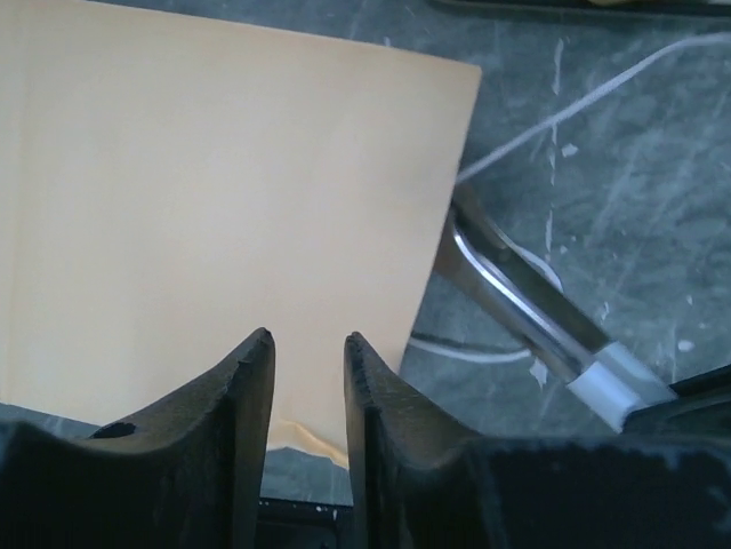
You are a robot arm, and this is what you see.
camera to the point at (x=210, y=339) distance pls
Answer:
Maybe 242 mm.
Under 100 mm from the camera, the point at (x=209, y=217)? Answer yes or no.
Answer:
no
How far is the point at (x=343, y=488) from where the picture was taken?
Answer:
Depth: 367 mm.
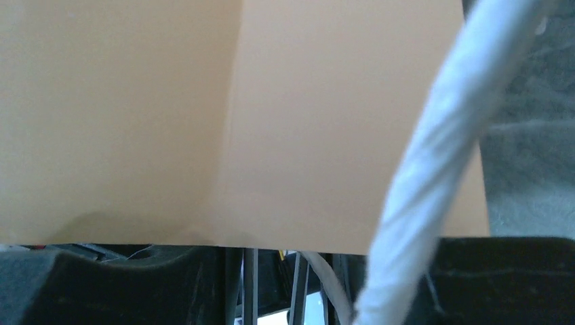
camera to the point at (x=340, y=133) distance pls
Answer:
Maybe 73 mm.
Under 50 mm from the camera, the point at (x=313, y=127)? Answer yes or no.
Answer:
no
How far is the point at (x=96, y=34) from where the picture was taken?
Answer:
Depth: 77 mm.
